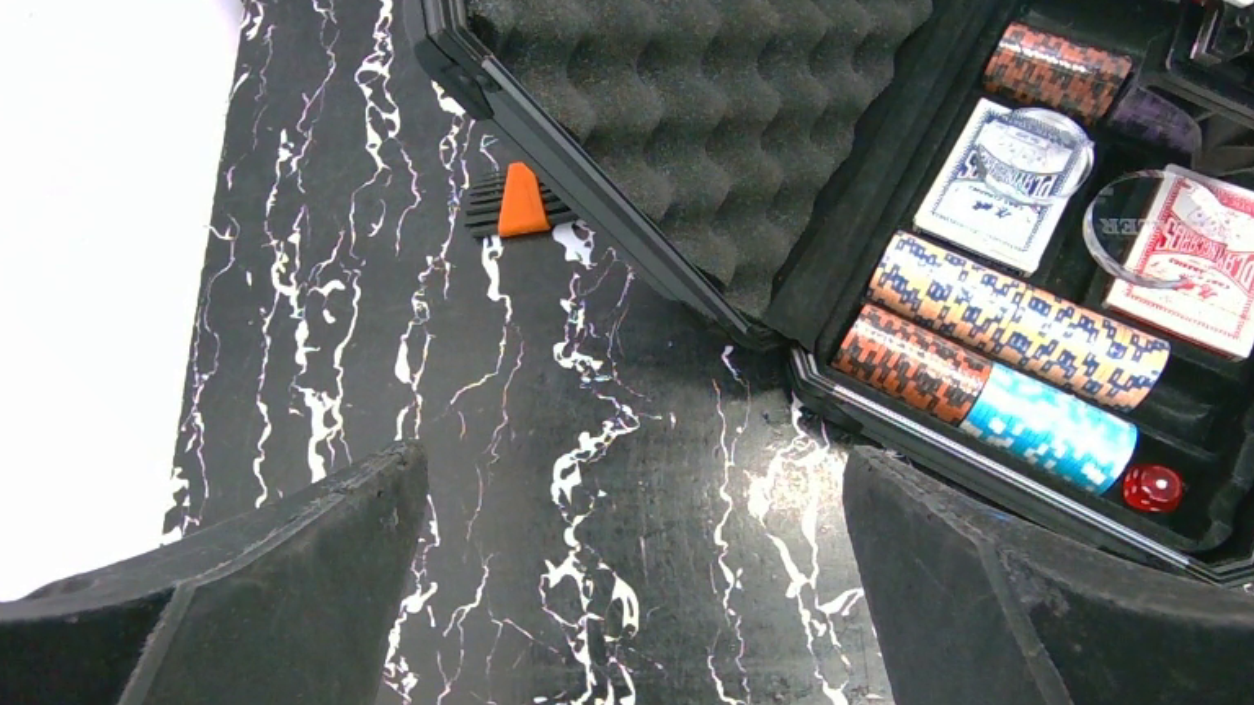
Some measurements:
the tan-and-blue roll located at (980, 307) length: 13 centimeters.
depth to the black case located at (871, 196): 35 centimeters.
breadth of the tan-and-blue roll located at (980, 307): 4 centimeters.
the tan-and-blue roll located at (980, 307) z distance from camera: 34 centimeters.
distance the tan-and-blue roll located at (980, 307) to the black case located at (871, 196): 8 centimeters.
